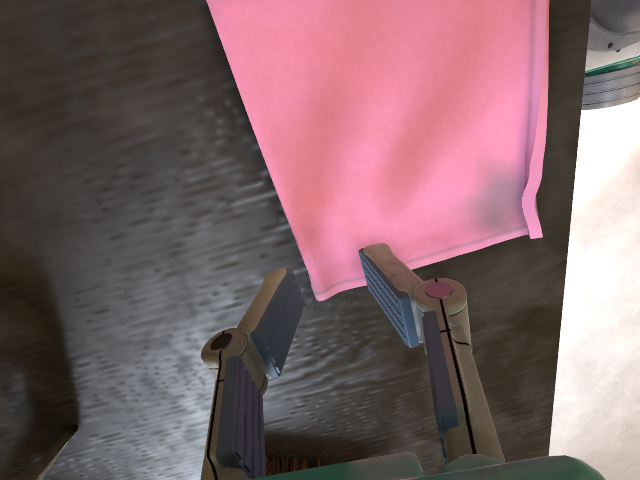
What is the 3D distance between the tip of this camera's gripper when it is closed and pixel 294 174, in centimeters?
5.8

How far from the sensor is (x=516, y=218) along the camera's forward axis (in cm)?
15.7

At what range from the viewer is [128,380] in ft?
0.628

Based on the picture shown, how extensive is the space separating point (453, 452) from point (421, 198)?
0.391 ft

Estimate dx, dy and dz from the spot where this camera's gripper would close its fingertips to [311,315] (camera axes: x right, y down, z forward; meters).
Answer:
(-0.011, 0.027, 0.058)

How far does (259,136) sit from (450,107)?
0.298ft

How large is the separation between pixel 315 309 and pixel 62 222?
0.146 meters

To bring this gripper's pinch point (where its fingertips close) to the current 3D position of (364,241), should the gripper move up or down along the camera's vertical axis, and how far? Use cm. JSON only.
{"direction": "up", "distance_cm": 2.1}

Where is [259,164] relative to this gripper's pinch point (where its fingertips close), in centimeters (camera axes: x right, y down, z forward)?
(-3.6, -6.0, 2.0)

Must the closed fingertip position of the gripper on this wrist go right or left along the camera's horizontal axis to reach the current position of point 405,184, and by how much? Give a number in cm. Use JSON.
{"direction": "right", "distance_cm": 3.9}

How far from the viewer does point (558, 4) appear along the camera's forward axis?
0.128 metres

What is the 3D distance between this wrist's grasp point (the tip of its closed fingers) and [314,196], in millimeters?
49

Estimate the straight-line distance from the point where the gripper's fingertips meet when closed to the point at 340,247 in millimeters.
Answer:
37

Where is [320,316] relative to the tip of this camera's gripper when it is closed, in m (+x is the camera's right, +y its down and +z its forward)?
(-0.005, 0.027, 0.059)

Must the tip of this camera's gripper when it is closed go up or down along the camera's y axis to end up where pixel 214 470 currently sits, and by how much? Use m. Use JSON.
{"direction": "down", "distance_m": 0.029}

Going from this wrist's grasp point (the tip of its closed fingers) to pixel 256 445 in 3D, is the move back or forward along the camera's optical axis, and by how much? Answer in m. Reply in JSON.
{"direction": "back", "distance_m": 0.050}

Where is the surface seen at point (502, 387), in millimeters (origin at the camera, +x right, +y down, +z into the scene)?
(143, 116, 223)

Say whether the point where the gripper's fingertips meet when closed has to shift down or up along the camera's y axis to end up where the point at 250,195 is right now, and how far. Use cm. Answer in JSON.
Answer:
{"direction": "up", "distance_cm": 4.5}

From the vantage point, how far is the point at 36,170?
0.452ft

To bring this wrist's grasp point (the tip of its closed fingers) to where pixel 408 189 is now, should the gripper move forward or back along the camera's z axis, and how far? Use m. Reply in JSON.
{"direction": "forward", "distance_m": 0.024}
